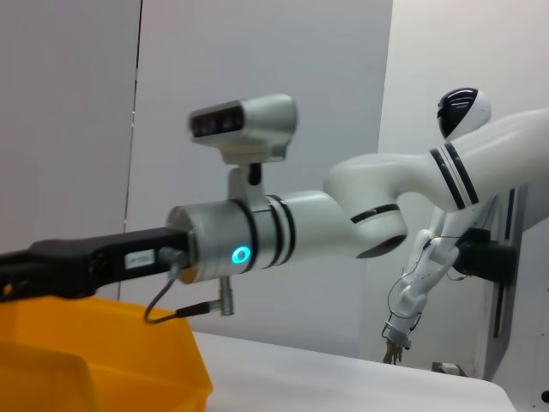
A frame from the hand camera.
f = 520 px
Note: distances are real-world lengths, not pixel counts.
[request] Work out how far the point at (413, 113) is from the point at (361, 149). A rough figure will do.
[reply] It's about 185 cm.
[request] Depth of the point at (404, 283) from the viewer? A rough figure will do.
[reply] Approximately 203 cm.
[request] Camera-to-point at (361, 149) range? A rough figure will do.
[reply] Roughly 82 cm.
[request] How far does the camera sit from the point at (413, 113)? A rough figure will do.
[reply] Estimated at 254 cm.
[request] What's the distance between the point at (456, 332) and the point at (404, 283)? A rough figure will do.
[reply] Just about 61 cm.
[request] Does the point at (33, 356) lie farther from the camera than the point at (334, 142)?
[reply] No.
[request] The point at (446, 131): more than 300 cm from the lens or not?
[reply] No.
